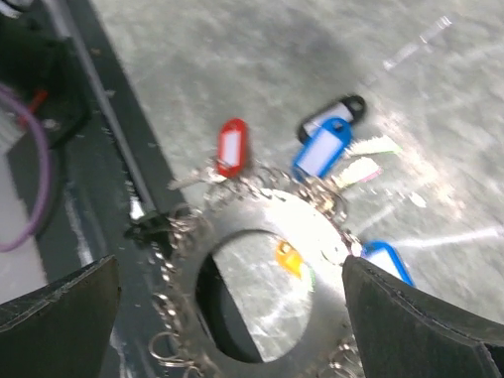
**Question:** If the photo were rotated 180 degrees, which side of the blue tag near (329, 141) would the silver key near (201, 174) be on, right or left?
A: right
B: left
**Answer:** A

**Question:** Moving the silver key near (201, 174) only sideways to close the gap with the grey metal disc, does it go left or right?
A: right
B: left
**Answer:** A

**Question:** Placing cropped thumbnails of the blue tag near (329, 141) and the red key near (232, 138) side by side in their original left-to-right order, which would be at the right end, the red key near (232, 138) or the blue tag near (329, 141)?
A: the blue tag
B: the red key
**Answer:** A

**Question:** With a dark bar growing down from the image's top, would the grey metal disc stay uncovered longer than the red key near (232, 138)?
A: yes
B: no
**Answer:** A

